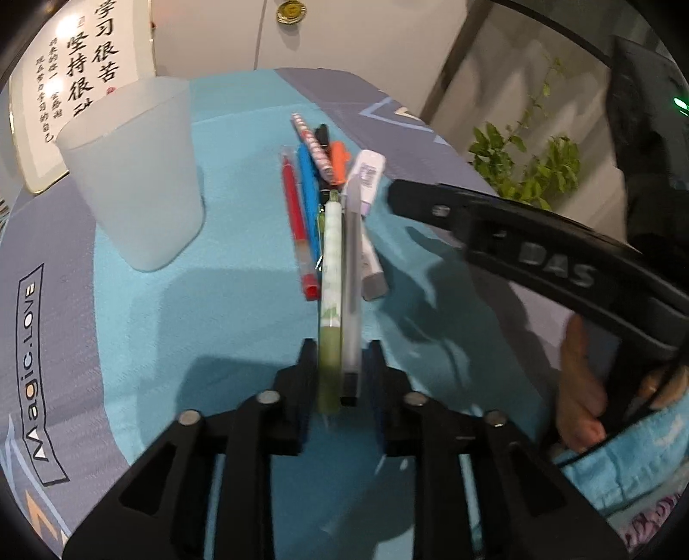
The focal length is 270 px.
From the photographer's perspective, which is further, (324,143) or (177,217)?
(324,143)

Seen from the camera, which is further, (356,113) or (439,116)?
(439,116)

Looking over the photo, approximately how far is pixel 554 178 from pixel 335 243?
61.5 centimetres

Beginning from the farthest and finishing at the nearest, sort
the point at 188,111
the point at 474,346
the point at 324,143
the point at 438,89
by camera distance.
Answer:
the point at 438,89
the point at 324,143
the point at 474,346
the point at 188,111

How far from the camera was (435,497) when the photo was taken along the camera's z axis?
0.039 metres

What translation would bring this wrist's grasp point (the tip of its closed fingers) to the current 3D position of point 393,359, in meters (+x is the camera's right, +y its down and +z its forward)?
(0.027, 0.009, 0.011)

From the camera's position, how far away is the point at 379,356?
10.3 centimetres

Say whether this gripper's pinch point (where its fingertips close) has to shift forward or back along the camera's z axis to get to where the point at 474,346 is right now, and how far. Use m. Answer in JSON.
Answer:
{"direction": "forward", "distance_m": 0.028}

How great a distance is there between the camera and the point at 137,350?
0.346 feet

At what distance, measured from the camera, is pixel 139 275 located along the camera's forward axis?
0.415 ft

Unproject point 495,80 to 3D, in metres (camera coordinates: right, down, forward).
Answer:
(0.439, -0.590, 0.513)

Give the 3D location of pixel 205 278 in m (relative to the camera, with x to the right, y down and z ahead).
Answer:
(-0.081, -0.002, 0.138)

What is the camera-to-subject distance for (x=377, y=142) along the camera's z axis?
0.256m

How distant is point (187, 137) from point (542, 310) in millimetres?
296

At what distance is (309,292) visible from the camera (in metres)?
0.143

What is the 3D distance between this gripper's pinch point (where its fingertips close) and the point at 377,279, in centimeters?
4.5

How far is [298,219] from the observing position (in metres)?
0.166

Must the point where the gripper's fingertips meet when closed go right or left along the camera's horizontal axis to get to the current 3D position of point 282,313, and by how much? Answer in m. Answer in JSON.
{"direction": "left", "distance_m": 0.034}

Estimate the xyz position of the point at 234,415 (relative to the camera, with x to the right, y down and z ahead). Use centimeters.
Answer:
(-3.4, 4.1, 6.9)

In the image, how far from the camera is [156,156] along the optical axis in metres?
0.084

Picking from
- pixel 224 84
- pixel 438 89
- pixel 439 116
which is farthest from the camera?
pixel 439 116

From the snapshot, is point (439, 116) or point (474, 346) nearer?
point (474, 346)

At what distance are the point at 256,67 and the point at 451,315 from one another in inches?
24.81

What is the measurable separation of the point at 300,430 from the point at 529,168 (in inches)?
29.21

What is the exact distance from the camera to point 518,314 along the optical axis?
0.184 metres

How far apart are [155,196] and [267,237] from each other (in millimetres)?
77

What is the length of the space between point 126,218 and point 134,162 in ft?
0.102
